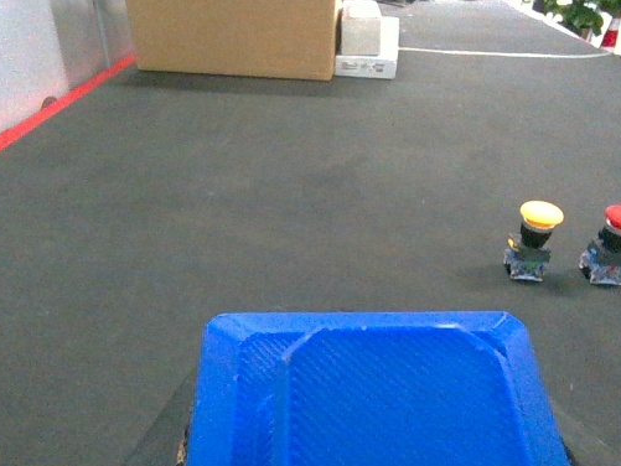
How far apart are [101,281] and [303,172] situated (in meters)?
0.336

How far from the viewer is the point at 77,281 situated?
51.0 centimetres

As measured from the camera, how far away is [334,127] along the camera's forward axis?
90.1 centimetres

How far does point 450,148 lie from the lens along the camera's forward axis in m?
0.832

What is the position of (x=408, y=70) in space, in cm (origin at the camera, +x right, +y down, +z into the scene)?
(23.8, -39.6, 123.8)

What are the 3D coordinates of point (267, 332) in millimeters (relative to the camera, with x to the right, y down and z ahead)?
(-6, 14, 69)

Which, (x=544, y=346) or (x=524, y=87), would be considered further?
(x=524, y=87)

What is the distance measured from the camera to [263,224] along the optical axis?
61.3 centimetres

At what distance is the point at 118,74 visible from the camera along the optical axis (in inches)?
45.03

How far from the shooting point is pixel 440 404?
0.065 metres

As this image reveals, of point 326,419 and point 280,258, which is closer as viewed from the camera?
point 326,419

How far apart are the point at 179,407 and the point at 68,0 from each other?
3.917ft

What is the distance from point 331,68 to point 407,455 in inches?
44.53

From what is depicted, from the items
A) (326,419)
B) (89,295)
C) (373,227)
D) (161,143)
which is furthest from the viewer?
(161,143)

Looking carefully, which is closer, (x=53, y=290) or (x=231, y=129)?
(x=53, y=290)

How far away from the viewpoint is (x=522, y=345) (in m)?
0.072

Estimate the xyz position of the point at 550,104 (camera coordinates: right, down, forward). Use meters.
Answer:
(0.493, -0.263, 1.046)

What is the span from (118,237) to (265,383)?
1.840 feet

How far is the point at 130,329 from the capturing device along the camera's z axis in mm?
452

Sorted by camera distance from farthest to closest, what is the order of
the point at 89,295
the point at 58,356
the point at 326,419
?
the point at 89,295 > the point at 58,356 > the point at 326,419

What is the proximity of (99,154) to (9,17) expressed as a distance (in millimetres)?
332

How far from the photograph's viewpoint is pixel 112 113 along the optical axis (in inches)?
36.97
